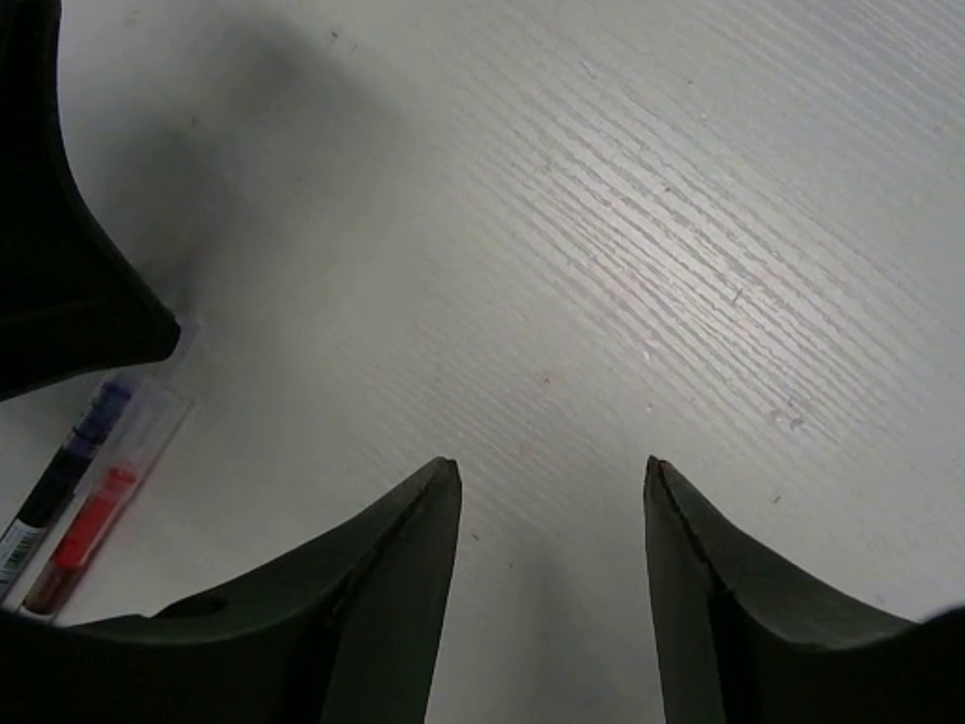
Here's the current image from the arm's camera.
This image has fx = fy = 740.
tcp to the purple pen at x=98, y=410 along the approach axis, how far
Give it in cm. No need to be exact. Just the number.
6
Are my finger tips less than 9 cm off from the red pen at x=92, y=507? True or false?
false
For alignment with the purple pen at x=98, y=410, is a rightward move of the end effector required? True or false?
false
